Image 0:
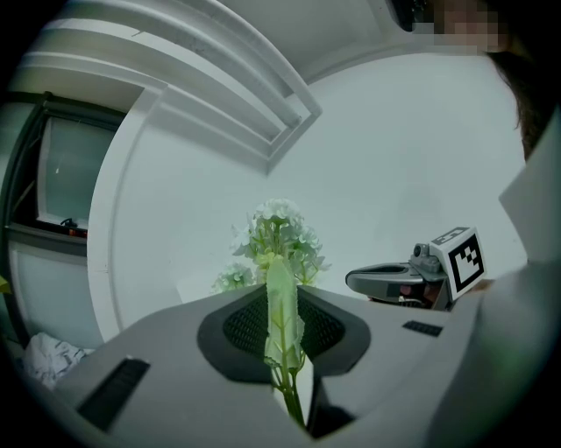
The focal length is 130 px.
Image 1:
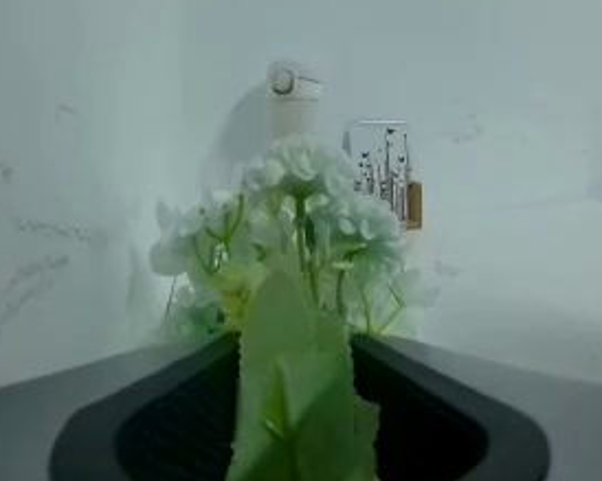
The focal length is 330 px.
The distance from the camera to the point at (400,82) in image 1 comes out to 0.410 metres.
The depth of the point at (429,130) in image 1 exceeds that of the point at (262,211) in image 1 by 0.330 metres.
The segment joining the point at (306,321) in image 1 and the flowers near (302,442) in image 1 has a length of 0.037 metres.
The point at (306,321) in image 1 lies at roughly 0.105 metres from the camera.
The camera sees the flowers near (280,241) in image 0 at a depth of 0.124 metres.
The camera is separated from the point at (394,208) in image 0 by 0.505 metres.
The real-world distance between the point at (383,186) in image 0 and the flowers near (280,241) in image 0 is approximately 0.698 metres.
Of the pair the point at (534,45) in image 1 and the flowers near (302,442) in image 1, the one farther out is the point at (534,45) in image 1.
